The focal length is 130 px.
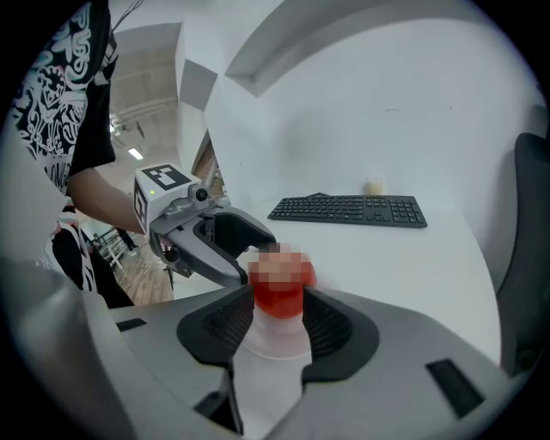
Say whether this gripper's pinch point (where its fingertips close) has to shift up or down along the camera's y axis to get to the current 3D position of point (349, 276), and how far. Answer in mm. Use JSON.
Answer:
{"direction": "down", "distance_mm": 39}

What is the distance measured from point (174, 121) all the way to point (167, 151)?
1.787 m

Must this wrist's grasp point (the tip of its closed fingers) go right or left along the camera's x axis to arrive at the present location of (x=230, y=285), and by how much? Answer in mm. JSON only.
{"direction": "left", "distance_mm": 33}

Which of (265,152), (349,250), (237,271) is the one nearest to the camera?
(237,271)

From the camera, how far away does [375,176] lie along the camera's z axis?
1.195ft

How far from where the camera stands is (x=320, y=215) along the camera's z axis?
349 mm

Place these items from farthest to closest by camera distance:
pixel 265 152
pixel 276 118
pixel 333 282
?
pixel 265 152 → pixel 276 118 → pixel 333 282

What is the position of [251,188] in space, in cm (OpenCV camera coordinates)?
(-13.2, -17.5, 69.1)

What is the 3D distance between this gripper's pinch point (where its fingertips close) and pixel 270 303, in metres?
0.037

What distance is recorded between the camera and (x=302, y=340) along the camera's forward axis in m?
0.122

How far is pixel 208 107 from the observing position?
677mm

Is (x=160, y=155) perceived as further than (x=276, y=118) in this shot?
Yes

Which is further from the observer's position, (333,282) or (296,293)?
(333,282)

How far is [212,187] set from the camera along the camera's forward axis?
66.14 inches

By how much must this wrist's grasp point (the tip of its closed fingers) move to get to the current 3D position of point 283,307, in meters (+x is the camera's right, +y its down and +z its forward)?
(0.015, 0.038, 0.016)

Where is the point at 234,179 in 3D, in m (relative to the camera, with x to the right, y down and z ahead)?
(-0.263, -0.264, 0.788)

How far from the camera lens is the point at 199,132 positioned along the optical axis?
124.7cm

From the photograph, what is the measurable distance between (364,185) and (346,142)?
0.542 ft

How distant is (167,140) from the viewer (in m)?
3.595

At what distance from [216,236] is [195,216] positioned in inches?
1.84

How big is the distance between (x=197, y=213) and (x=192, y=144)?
2343 mm

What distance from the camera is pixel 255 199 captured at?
2.359 ft

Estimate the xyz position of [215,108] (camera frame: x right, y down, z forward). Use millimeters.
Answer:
(-365, -679, 604)

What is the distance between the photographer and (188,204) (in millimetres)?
143

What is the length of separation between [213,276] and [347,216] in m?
0.316

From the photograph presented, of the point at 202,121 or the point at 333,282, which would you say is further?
the point at 202,121

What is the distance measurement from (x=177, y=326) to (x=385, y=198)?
455mm
